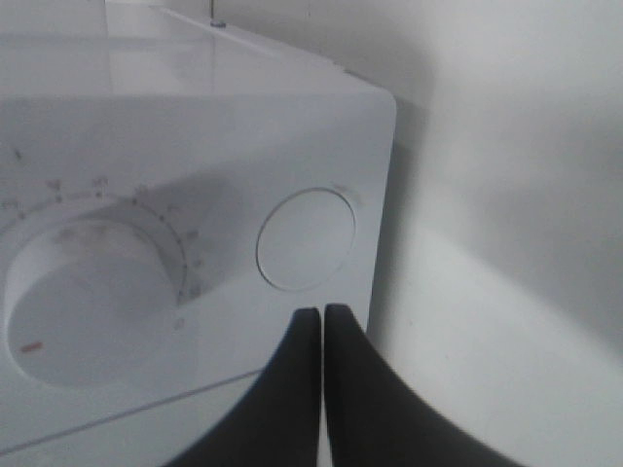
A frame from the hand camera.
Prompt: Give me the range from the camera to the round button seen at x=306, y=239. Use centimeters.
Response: 15.3 centimetres

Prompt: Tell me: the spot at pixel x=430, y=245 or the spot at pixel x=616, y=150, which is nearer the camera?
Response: the spot at pixel x=616, y=150

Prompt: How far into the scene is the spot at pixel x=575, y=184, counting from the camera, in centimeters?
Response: 12.1 centimetres

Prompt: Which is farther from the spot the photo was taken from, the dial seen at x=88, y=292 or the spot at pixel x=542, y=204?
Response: the spot at pixel x=542, y=204

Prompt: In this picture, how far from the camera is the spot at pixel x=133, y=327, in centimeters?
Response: 11.7 centimetres

